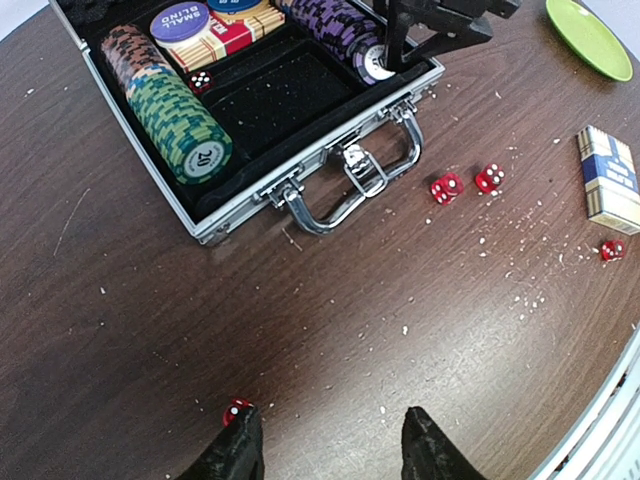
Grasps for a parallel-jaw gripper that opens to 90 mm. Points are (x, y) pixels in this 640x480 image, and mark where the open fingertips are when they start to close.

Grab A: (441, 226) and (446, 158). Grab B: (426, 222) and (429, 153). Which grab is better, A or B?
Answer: A

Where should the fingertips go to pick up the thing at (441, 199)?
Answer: [[424, 171], [464, 211]]

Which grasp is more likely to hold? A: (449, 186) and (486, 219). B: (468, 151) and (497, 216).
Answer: B

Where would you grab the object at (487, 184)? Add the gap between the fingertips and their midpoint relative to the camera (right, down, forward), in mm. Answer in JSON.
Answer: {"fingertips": [[468, 161], [502, 202]], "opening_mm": 39, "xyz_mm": [114, -49, 223]}

